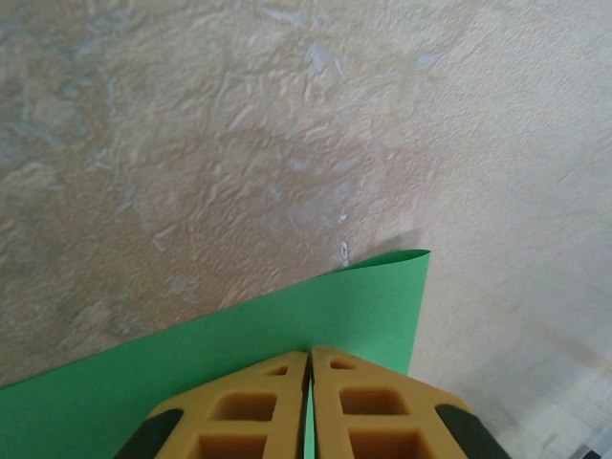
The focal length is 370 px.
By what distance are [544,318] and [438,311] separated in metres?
0.093

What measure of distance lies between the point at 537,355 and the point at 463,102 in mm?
163

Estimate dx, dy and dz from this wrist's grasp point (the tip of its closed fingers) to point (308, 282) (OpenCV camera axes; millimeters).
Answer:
(1, -22, -12)

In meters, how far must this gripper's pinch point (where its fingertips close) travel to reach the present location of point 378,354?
0.024

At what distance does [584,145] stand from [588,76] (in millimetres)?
26

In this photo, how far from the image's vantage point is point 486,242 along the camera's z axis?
118 mm

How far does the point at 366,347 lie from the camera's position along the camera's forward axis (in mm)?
101

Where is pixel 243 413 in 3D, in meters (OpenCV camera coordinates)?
(-0.012, 0.037, 0.074)

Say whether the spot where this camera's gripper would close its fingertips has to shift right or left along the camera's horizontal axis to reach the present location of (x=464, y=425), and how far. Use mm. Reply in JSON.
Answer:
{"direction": "right", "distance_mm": 25}

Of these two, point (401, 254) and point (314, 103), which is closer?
point (314, 103)

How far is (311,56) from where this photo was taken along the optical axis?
0.063 m

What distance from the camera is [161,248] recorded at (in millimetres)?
62

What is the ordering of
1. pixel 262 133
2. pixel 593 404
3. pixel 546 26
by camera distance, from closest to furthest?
pixel 262 133 < pixel 546 26 < pixel 593 404

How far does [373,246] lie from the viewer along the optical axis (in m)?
0.090

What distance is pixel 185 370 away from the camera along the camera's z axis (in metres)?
0.072

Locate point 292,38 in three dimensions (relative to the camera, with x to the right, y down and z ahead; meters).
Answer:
(-0.002, -0.031, 0.060)

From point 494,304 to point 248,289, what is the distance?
0.350 ft

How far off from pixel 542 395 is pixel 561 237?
5.14 inches

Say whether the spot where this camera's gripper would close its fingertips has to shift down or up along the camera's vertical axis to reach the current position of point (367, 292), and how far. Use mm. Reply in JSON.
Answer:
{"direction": "up", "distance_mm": 18}

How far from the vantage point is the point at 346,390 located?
0.071 m

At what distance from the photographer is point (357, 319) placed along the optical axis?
0.309 feet

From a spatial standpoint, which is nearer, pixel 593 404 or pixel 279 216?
pixel 279 216

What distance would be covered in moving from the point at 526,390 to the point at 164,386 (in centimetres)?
20.7

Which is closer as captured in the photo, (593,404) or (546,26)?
(546,26)

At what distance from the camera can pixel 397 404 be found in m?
0.068

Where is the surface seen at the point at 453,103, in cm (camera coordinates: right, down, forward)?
(3.5, -2.9, 8.6)

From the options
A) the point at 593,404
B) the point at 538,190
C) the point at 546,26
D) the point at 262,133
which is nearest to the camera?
the point at 262,133
